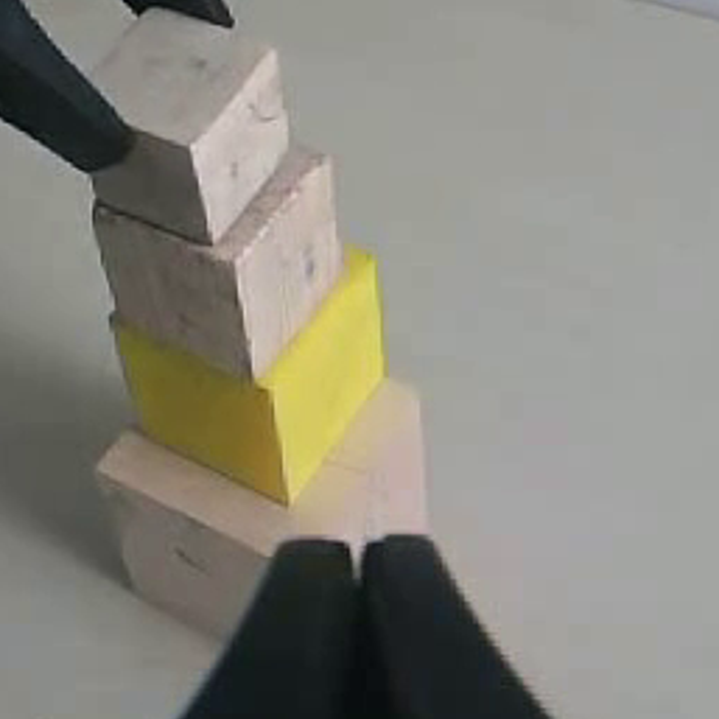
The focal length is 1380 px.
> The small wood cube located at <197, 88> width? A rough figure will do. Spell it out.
five centimetres
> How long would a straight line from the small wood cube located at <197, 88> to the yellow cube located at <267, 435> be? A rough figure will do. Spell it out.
twelve centimetres
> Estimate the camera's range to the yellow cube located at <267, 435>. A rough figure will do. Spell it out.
forty-one centimetres
